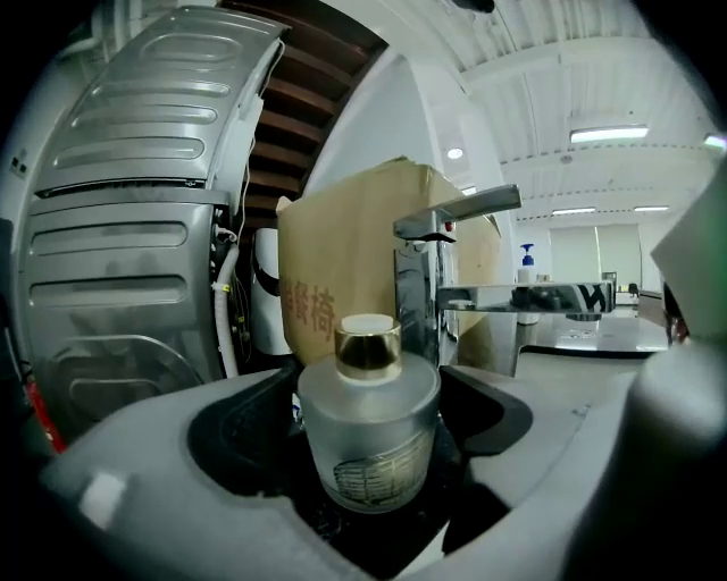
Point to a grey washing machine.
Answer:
(124,226)

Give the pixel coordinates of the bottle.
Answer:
(369, 427)

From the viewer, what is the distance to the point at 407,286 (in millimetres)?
135

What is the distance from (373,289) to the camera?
0.726 feet

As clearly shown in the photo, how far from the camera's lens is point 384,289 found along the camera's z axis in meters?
0.208

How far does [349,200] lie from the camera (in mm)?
238

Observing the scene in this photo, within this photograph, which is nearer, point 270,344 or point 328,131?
point 270,344

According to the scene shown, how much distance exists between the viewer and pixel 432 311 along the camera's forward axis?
12.1 centimetres

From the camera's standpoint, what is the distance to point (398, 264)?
14.3 centimetres

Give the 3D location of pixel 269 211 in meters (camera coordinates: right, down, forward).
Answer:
(-1.072, -0.855, 1.670)

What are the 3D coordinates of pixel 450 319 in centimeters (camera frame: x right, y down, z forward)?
(6.3, 2.3, 12.0)

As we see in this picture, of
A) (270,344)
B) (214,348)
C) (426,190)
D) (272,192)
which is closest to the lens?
(426,190)

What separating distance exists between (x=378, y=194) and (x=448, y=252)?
134 mm

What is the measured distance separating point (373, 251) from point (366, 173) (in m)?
0.114

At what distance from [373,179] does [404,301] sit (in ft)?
0.568

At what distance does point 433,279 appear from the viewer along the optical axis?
0.120 metres

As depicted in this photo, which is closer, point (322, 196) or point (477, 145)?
point (322, 196)

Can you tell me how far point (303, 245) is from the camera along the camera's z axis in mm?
348

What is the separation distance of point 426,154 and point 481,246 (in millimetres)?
726
